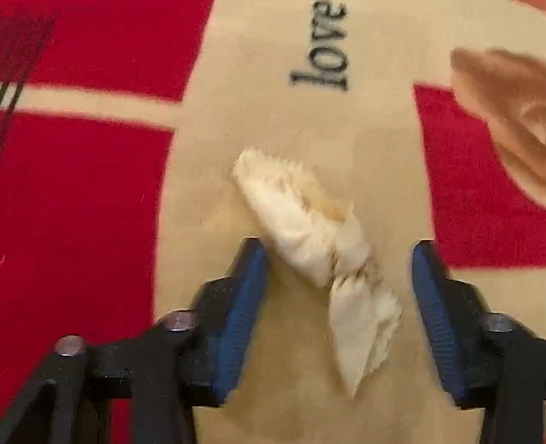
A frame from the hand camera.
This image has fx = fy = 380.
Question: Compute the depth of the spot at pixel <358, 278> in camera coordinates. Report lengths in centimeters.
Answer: about 11.9 centimeters

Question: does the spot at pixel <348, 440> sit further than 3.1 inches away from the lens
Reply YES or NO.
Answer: YES

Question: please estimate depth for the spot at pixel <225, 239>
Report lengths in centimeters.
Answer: about 13.2 centimeters

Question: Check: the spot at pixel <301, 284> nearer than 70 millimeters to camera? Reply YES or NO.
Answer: NO

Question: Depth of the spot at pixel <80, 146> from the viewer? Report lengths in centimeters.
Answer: about 13.3 centimeters

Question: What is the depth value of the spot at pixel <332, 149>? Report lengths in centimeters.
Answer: about 14.6 centimeters

